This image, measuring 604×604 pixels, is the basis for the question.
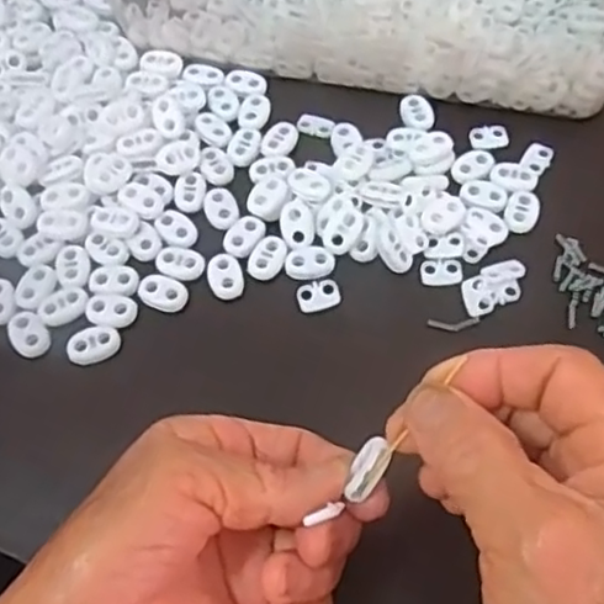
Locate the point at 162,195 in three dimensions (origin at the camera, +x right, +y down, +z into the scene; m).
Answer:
(-0.067, -0.051, 0.378)

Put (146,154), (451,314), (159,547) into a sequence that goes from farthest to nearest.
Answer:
(146,154) > (451,314) > (159,547)

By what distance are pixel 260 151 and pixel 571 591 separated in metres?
0.26

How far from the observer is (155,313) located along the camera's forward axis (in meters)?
0.35

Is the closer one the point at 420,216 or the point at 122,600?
the point at 122,600

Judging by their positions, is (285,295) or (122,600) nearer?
(122,600)

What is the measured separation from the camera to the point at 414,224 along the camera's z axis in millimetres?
360

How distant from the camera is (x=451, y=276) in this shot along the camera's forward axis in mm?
356

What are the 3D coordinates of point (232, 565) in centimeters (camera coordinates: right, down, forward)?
(-2.4, 8.9, 26.9)

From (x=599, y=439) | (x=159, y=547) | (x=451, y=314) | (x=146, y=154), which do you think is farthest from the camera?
(x=146, y=154)

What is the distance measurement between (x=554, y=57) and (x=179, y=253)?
0.691ft

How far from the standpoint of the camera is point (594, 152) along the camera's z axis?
0.39 m

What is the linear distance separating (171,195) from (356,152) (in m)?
0.09

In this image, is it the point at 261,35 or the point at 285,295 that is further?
the point at 261,35

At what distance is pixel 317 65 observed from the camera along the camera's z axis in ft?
1.32

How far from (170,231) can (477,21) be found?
19.0cm

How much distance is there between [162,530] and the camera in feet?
0.76

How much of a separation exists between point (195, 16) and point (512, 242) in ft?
0.69

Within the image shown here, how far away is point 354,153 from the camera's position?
1.252 feet

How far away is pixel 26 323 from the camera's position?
1.142 ft

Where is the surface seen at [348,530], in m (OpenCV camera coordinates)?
(0.015, 0.075, 0.257)

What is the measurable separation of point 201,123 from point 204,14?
75mm

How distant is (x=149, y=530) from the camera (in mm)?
230
